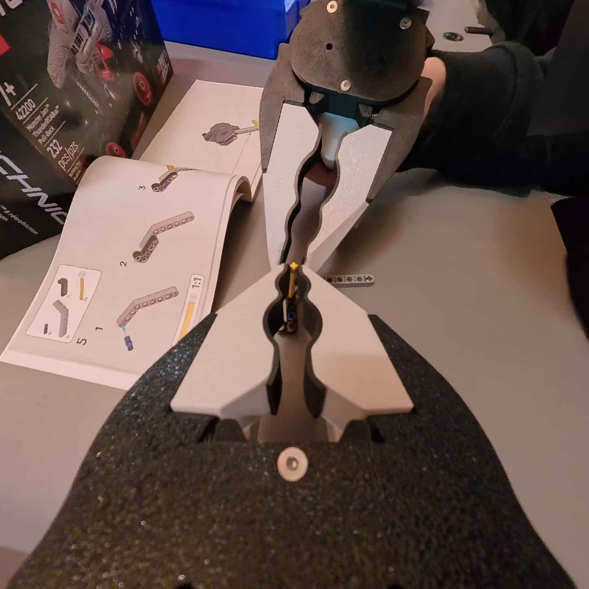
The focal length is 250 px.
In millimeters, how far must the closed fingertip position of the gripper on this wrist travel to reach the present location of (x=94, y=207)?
167

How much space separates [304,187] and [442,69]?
136 mm

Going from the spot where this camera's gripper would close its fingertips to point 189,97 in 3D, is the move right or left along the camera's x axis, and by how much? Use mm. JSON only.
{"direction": "left", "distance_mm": 130}

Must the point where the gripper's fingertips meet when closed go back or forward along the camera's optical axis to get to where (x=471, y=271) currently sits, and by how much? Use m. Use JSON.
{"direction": "forward", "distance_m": 0.061}

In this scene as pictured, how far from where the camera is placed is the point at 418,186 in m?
0.257

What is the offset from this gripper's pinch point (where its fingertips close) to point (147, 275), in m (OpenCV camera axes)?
(-0.109, 0.000, 0.030)

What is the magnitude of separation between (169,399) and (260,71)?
0.439 metres

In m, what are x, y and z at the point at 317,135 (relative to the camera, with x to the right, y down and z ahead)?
(0.013, -0.092, 0.143)

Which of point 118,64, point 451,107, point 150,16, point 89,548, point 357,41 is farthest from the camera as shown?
point 150,16

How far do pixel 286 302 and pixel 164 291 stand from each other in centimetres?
9.0

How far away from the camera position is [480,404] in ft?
0.545

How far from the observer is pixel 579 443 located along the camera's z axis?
158mm

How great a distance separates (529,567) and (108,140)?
33.2 centimetres

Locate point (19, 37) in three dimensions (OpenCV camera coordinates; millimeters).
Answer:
(-166, -155, 149)

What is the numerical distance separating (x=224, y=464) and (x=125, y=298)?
17.3 cm

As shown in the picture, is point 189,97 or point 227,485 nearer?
point 227,485

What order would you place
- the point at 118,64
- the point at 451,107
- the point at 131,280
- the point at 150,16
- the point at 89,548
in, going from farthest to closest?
1. the point at 150,16
2. the point at 118,64
3. the point at 451,107
4. the point at 131,280
5. the point at 89,548

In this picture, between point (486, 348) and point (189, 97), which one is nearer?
point (486, 348)

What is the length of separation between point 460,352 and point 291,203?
16.1 centimetres

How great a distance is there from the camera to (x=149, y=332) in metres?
0.174

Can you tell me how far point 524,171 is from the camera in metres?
0.236

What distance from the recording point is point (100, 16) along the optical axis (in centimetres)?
20.7

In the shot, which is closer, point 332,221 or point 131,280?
point 332,221

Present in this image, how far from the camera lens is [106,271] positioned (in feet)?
0.606

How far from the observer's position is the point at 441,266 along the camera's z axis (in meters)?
0.214

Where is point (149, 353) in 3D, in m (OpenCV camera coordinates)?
(-0.099, 0.040, 0.169)

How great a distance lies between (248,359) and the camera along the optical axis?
0.078 meters
